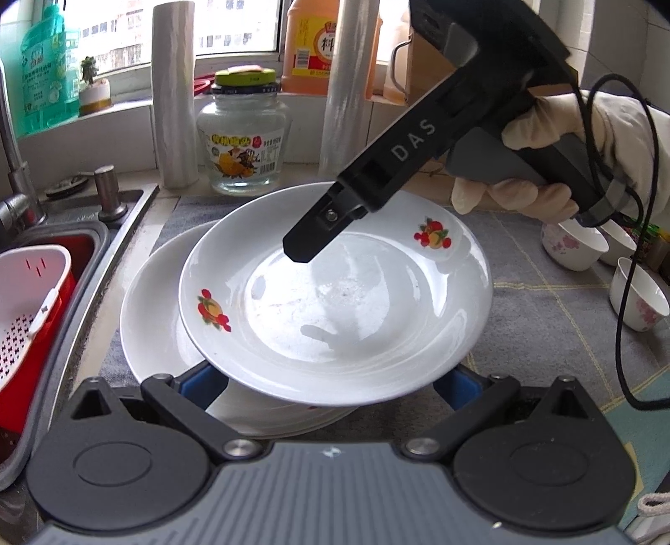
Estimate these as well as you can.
I want the one farther from the camera, pixel 568,258 or pixel 69,312.
pixel 568,258
Report the depth value at pixel 115,84. In mm, please.
about 369mm
Seen from the camera, which is farther off, pixel 251,509 or pixel 542,154?
pixel 542,154
What's the camera depth reading for pixel 90,139, in mm?
about 339mm
Please tell me the depth of pixel 387,416 as seen from the camera. In mm, please.
about 172mm
Q: distance between pixel 115,84 and pixel 251,509, in mm?
about 630mm
Find the distance between pixel 542,154 and pixel 90,139. In mm, please.
about 555mm
